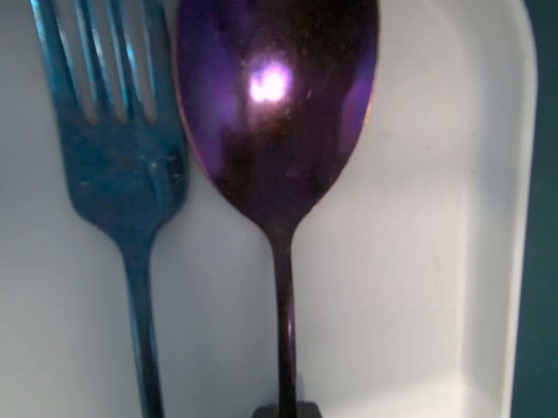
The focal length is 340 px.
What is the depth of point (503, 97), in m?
0.09
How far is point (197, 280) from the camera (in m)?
0.08
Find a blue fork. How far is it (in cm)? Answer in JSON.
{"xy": [125, 157], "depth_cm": 7.0}
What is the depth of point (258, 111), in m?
0.07
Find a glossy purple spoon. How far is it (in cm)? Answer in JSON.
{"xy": [279, 12], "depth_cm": 6.7}
